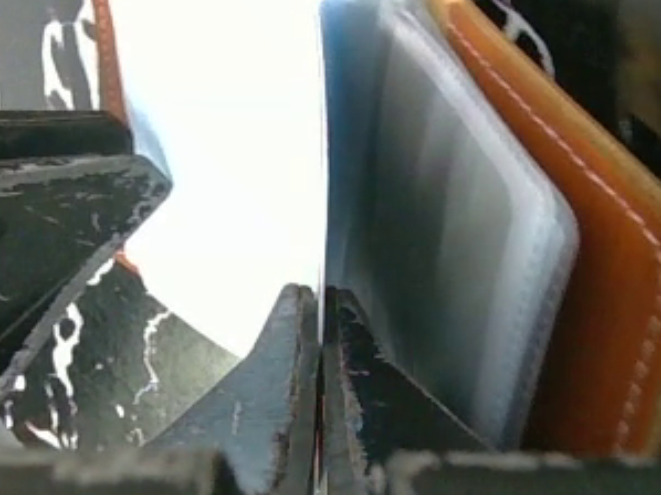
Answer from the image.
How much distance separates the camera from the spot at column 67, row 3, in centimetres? 20.8
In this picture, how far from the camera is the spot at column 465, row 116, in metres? 0.114
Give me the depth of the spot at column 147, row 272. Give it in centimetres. 22.3
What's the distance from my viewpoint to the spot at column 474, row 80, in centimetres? 11.9
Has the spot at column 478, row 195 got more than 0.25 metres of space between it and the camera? no
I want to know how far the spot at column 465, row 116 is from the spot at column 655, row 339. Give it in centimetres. 3.7
